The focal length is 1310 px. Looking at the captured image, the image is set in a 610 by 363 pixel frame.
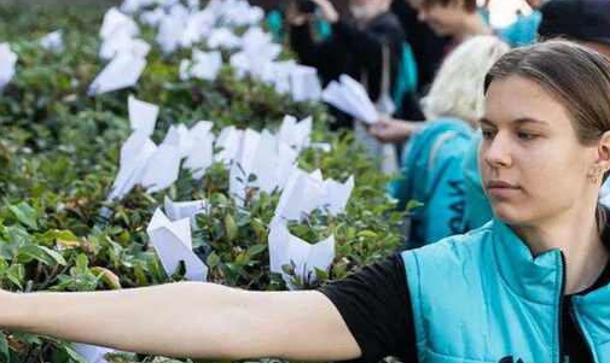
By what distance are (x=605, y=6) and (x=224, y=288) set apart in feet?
10.0

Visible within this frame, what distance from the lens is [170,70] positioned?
20.1 ft

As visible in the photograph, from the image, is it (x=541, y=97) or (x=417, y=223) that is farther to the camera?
(x=417, y=223)

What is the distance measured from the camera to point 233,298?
7.25 feet

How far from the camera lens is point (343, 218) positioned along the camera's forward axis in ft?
10.9

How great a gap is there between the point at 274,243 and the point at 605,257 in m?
0.69

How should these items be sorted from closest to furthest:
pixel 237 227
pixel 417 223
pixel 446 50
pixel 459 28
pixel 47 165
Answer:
pixel 237 227
pixel 47 165
pixel 417 223
pixel 459 28
pixel 446 50

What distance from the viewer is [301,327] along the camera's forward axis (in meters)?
2.26

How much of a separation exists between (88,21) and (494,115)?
858cm

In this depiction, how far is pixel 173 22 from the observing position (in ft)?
25.1

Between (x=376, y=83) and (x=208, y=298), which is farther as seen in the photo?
(x=376, y=83)

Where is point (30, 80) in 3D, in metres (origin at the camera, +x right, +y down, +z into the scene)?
(-1.15, -0.43, 5.52)

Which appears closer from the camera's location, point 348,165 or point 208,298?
point 208,298

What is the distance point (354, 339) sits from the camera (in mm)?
2319

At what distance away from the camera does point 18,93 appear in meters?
5.52

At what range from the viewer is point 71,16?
11168 millimetres

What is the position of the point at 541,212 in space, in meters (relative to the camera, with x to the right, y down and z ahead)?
(0.43, 0.06, 2.39)

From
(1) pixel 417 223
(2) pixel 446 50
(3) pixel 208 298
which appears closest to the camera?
(3) pixel 208 298

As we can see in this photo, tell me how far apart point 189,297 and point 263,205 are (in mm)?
1134

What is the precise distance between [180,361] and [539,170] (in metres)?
0.73

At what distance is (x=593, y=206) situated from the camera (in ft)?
8.29

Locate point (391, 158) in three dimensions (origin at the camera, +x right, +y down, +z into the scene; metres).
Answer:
(0.47, -0.12, 7.10)

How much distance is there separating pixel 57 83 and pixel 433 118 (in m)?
1.63
